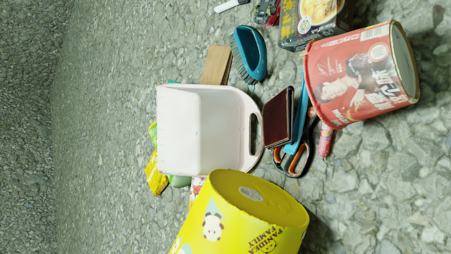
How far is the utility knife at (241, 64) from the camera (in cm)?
73.8
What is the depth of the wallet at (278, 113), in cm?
59.4
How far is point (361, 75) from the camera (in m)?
0.383
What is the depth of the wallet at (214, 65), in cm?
81.5
